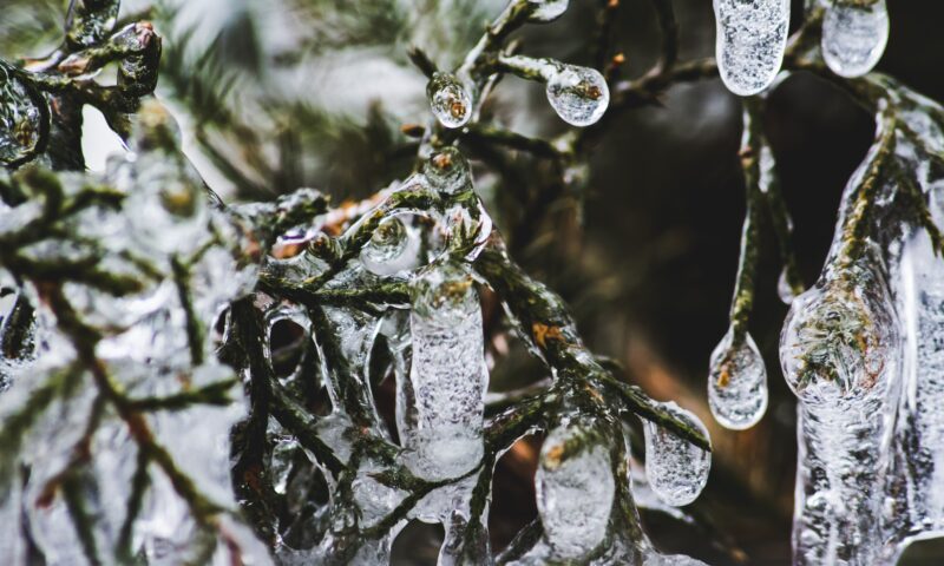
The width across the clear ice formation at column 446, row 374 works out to 7 mm.
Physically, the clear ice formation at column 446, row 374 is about 19 mm in length.
